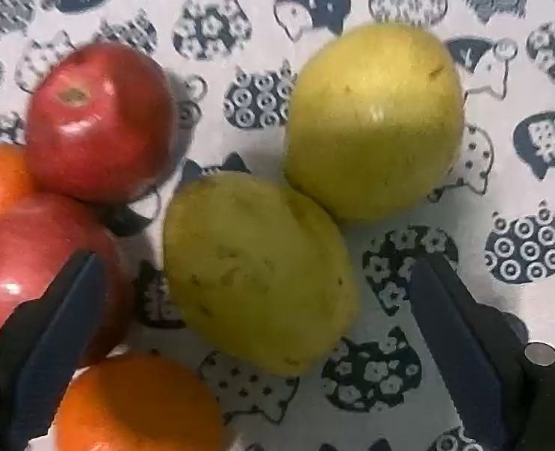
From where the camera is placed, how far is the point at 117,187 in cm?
18.3

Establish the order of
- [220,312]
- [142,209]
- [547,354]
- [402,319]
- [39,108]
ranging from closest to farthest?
[547,354], [220,312], [39,108], [402,319], [142,209]

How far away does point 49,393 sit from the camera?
82 mm

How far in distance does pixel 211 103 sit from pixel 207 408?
0.14 meters

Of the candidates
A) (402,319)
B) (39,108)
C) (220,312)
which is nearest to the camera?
(220,312)

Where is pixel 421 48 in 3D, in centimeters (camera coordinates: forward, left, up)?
(15.0, -5.2, 6.1)

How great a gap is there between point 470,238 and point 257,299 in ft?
0.34

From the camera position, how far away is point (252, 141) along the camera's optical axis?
21.3 cm

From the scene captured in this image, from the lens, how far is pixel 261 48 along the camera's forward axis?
0.22 metres

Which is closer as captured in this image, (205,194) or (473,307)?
(473,307)

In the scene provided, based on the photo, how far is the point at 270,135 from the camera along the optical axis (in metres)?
0.21

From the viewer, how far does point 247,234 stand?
143mm

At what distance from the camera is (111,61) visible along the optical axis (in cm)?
16.4

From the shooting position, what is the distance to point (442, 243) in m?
0.19

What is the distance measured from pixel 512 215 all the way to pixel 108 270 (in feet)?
0.55

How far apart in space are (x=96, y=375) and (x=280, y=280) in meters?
0.07

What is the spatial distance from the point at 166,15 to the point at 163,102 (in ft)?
0.26

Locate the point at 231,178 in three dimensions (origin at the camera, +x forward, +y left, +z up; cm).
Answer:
(15.9, 1.6, 1.6)

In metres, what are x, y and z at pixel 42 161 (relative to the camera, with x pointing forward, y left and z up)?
(0.170, 0.095, 0.023)

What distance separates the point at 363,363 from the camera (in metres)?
0.18

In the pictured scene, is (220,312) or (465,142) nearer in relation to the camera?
(220,312)

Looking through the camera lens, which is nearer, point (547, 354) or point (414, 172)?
point (547, 354)

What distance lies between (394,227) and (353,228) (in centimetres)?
1.8
